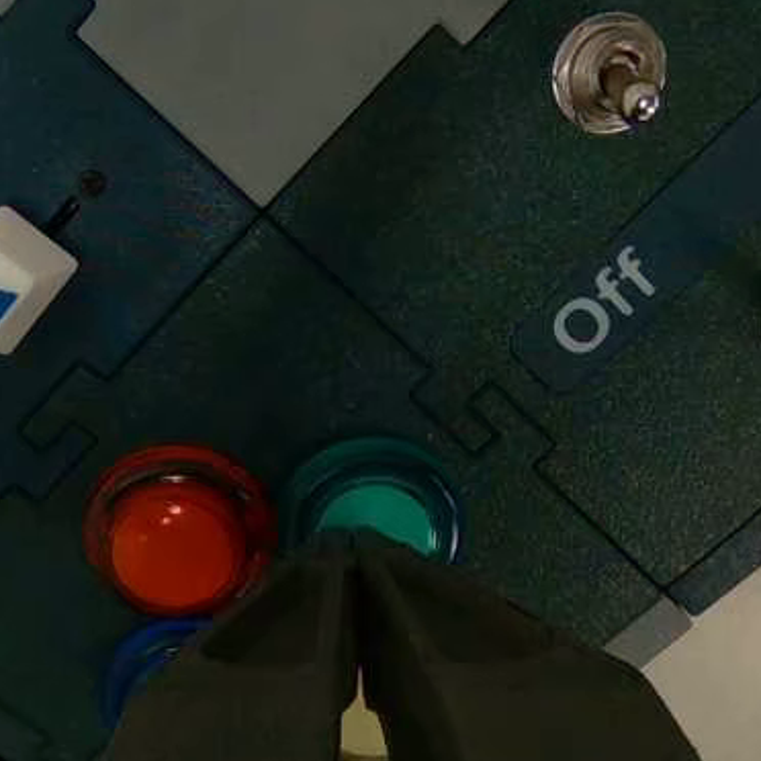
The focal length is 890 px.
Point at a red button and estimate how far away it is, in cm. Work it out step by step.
Position in the image: (176, 522)
Edges: (119, 589), (239, 469)
Span in pixels = √((239 - 119)² + (589 - 469)²) = 170 px
Real span ≈ 2.8 cm
Depth = focal length · real span / span in pixels = 890 · 2.8 / 170 = 14.7 cm
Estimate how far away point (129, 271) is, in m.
0.137
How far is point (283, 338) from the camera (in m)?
0.141
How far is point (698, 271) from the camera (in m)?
0.139
